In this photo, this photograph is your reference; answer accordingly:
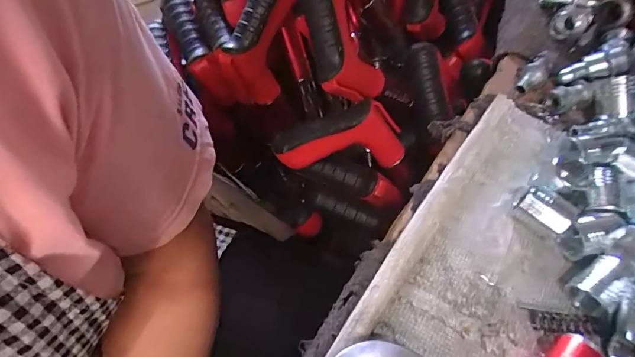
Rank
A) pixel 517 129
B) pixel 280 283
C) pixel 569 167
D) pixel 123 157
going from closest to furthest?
1. pixel 123 157
2. pixel 569 167
3. pixel 517 129
4. pixel 280 283

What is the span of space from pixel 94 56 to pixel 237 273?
0.287 meters

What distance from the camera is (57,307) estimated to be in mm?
184

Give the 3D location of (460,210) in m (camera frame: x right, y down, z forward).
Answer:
(0.104, 0.023, 0.290)

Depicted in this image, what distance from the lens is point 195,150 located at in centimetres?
28.7

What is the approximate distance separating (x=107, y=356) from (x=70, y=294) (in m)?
0.168

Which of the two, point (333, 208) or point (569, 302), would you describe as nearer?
point (569, 302)

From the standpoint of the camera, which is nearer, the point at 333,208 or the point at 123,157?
the point at 123,157

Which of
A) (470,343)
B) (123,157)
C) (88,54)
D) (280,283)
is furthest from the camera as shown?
(280,283)

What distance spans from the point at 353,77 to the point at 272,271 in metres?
0.209

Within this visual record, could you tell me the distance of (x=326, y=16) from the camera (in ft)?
1.132

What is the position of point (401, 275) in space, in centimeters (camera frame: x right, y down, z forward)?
(5.6, 6.5, 26.5)

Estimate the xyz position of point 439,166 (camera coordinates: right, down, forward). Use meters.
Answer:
(0.095, -0.009, 0.312)

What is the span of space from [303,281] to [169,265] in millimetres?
147

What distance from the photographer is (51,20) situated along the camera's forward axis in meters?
0.140

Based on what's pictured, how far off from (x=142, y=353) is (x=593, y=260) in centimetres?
33.8

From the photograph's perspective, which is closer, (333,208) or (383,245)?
(383,245)

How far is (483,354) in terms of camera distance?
251 mm

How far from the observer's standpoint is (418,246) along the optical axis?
0.901 ft

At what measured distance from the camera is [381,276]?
0.871ft

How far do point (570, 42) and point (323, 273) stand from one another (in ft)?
1.034

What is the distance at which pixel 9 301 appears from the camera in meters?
0.161

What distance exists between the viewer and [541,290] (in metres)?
0.269
